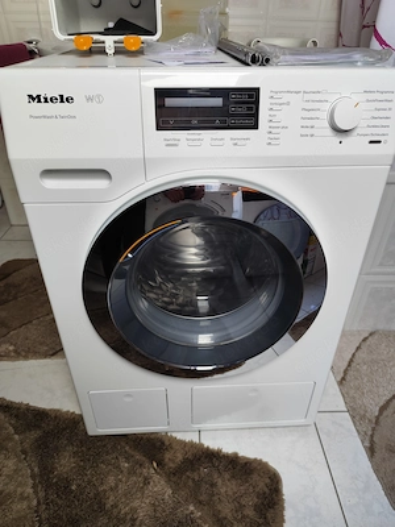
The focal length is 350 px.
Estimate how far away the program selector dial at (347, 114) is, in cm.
52.3
